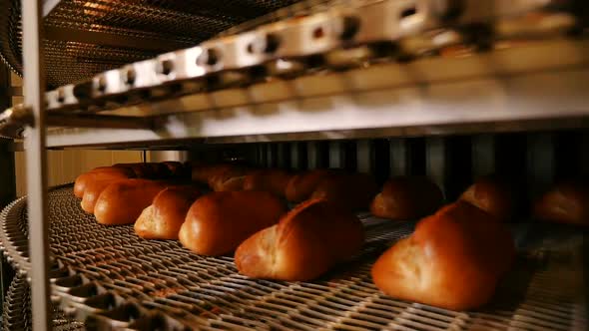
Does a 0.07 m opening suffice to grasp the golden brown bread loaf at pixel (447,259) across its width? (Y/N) N
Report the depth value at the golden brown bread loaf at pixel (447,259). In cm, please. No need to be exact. Its depth is about 59 cm.
